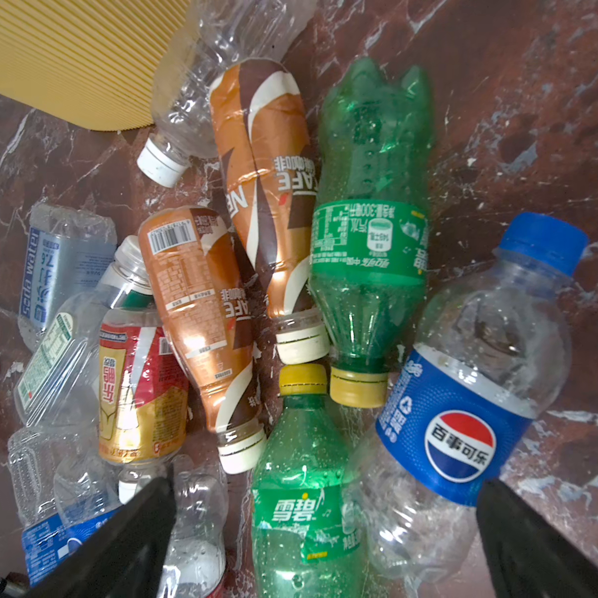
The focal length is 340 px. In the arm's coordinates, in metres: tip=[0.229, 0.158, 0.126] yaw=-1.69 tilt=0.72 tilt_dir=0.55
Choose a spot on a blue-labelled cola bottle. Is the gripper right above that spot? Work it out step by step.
Blue-labelled cola bottle: pixel (466, 394)
Spot straight below the gripper: (387, 432)
Gap right in the picture ≈ 0.034 m
Gap up in the picture ≈ 0.019 m
Picture right, in the arm's axes = (cos(yaw), sin(yaw)) = (cos(-1.69), sin(-1.69)) = (-0.119, -0.993)
Picture up, in the arm's axes = (-sin(yaw), cos(yaw)) = (0.993, -0.119)
Move = gap right × picture right + gap up × picture up = 0.034 × (-0.119, -0.993) + 0.019 × (0.993, -0.119) = (0.015, -0.036) m
Target = tip + move = (0.229, 0.158) + (0.015, -0.036) = (0.244, 0.122) m
Distance to move = √(0.015² + (-0.036)²) = 0.039 m
Lined up (within 0.02 m)? 0.039 ≥ 0.02, so no
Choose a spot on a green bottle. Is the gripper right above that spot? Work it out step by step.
Green bottle: pixel (300, 497)
Spot straight below the gripper: (387, 432)
Gap right in the picture ≈ -0.047 m
Gap up in the picture ≈ -0.037 m
Picture right, in the arm's axes = (cos(yaw), sin(yaw)) = (cos(-1.69), sin(-1.69)) = (-0.119, -0.993)
Picture up, in the arm's axes = (-sin(yaw), cos(yaw)) = (0.993, -0.119)
Move = gap right × picture right + gap up × picture up = -0.047 × (-0.119, -0.993) + (-0.037) × (0.993, -0.119) = (-0.031, 0.051) m
Target = tip + move = (0.229, 0.158) + (-0.031, 0.051) = (0.198, 0.209) m
Distance to move = √((-0.031)² + 0.051²) = 0.060 m
Lined up (within 0.02 m)? 0.060 ≥ 0.02, so no
